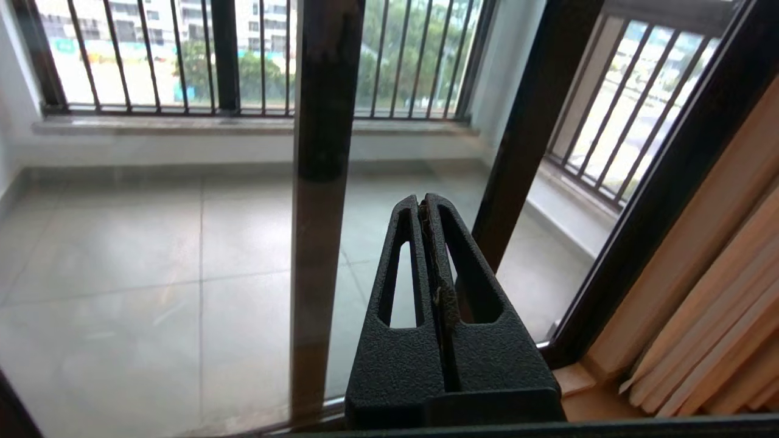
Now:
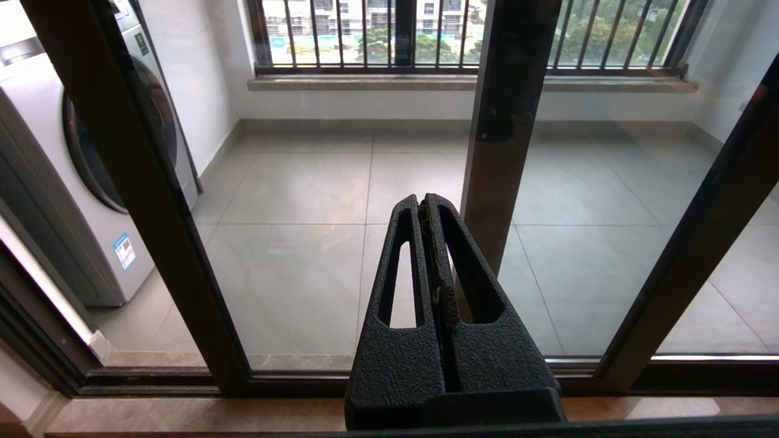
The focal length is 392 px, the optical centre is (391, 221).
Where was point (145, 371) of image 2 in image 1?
out of view
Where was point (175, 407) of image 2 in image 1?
out of view
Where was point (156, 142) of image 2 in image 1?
out of view
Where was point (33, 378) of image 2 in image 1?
out of view
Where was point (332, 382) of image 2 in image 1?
out of view
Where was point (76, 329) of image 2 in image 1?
out of view
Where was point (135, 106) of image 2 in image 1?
out of view
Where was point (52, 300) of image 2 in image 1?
out of view
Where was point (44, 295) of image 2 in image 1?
out of view
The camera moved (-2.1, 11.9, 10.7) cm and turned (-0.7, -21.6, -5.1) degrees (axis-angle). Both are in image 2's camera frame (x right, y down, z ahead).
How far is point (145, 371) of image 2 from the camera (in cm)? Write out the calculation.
Same point in image 1: out of view, so can't triangulate
Estimated depth ≈ 101.4 cm
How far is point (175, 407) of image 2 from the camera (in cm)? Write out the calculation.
Same point in image 1: out of view, so can't triangulate
Estimated depth ≈ 95.4 cm
